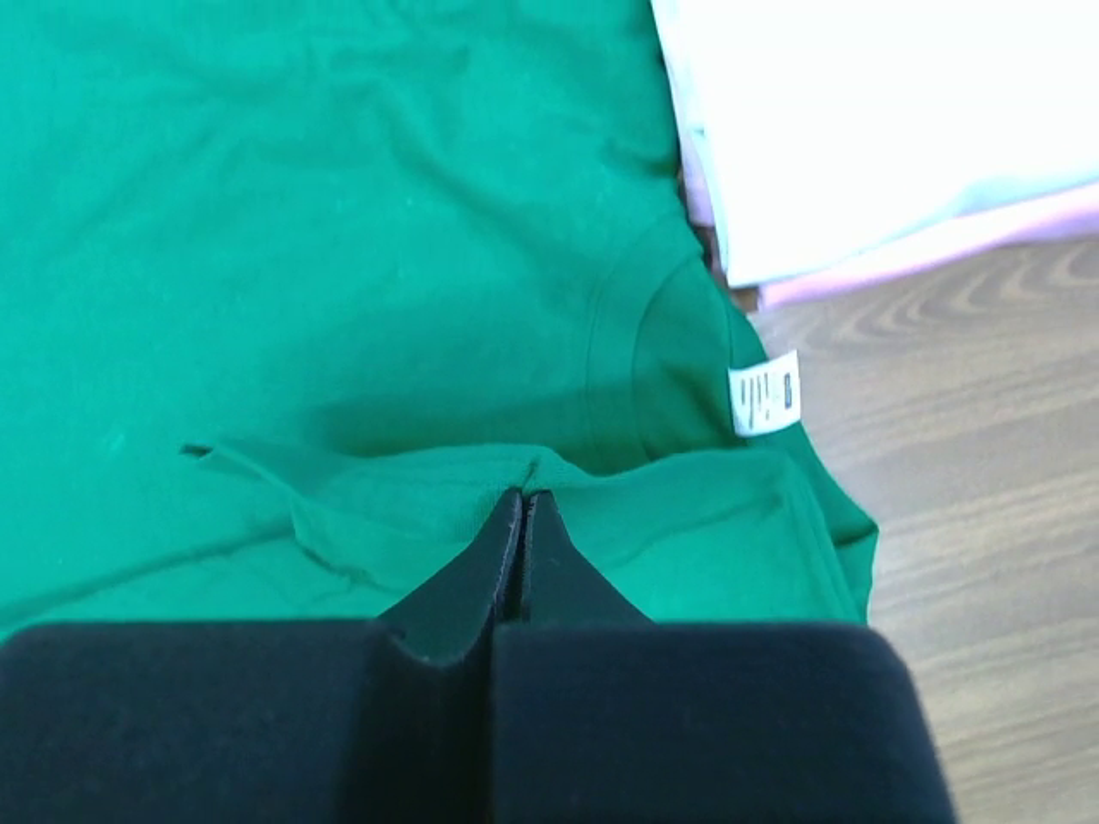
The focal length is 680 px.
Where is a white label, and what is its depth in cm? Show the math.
Pixel: (765, 390)
Edges: (762, 364), (769, 431)
Span in pixels = √((769 − 762)² + (431 − 364)²) = 67 px
Real span ≈ 2.8 cm
Distance = focal length × real span ÷ span in pixels = 680 × 2.8 ÷ 67 = 28.4 cm
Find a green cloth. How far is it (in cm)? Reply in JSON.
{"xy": [368, 248], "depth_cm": 28.4}
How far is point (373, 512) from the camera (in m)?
0.25
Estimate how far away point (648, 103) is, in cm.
26.9
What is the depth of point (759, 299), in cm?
26.9
